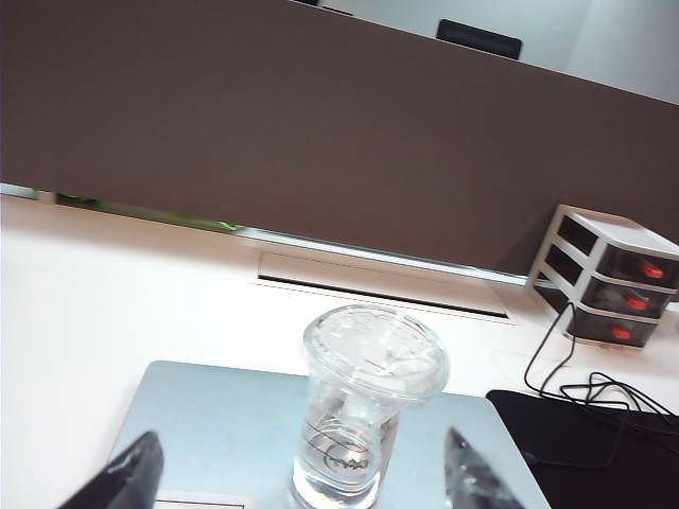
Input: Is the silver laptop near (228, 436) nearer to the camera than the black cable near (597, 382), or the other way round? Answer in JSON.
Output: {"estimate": "silver laptop"}
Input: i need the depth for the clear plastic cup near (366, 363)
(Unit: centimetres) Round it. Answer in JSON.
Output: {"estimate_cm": 28}
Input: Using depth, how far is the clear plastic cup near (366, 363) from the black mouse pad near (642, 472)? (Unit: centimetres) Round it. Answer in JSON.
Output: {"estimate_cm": 35}
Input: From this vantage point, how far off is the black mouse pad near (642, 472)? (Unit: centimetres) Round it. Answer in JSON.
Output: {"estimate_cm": 46}
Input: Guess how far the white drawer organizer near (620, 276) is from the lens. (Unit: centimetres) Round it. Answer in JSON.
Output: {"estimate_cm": 66}
